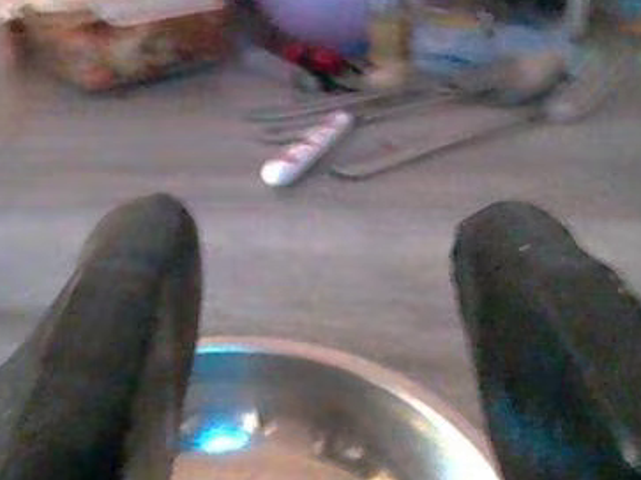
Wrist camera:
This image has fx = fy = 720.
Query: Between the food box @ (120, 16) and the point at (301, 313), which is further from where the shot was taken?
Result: The food box @ (120, 16) lies farther out.
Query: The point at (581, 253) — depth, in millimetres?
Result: 85 mm.
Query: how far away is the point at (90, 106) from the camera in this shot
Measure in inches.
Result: It's about 17.1 in away.
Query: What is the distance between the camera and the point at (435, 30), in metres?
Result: It's roughly 0.463 m from the lens.
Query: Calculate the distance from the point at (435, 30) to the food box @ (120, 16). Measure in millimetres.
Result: roughly 201 mm
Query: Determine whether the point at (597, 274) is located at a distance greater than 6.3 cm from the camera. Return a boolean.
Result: true
